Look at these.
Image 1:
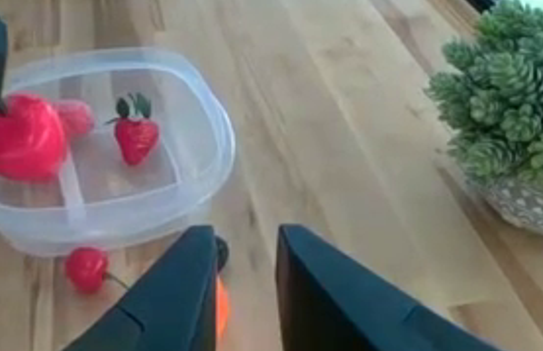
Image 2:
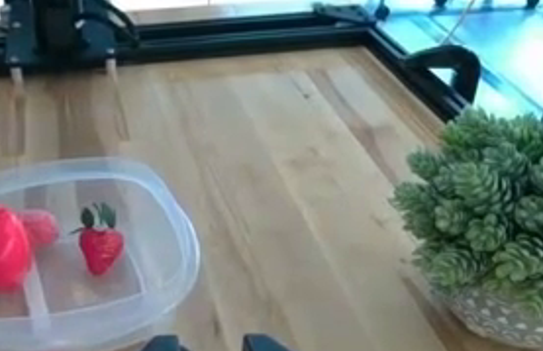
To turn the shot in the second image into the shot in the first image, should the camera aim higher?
No

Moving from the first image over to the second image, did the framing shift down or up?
Up

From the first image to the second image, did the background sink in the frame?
Yes

